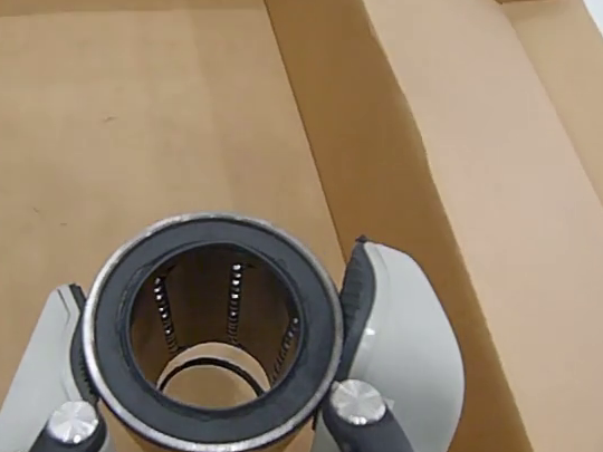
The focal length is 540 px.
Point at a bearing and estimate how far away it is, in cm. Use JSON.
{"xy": [121, 359], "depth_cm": 10.3}
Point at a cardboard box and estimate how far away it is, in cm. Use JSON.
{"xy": [76, 109], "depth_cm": 24.6}
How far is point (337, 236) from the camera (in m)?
0.24
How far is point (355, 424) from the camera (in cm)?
8.5
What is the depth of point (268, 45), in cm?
27.8
